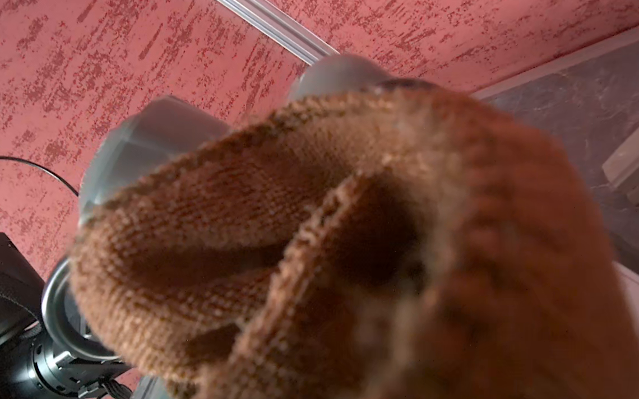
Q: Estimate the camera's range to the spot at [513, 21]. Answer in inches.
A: 17.2 in
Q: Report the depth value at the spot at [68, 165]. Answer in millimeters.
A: 561 mm
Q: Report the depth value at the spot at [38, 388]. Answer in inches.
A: 10.3 in
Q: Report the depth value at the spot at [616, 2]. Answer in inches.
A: 14.1 in
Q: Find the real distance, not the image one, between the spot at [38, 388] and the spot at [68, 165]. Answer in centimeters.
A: 37.8 cm
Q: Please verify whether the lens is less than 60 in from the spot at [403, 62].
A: yes
